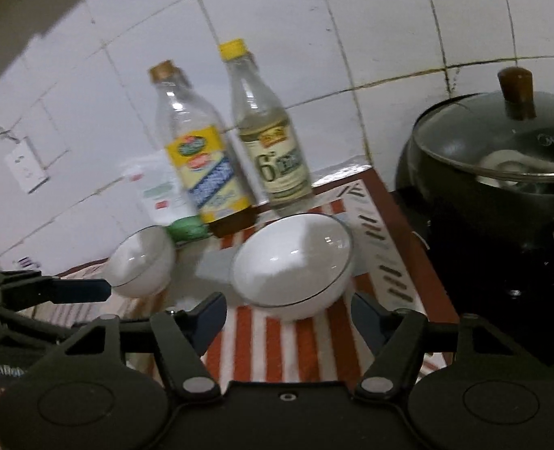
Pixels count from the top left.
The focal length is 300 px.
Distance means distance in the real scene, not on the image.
Now find how far the spot at (x=103, y=296) is from the spot at (x=72, y=84).
35.5 cm

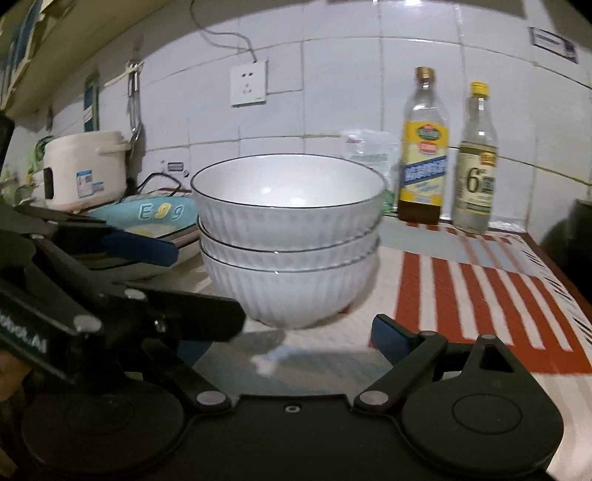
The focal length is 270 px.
Now find how far the spot at (x=294, y=151) is from the spot at (x=177, y=333).
49.4 cm

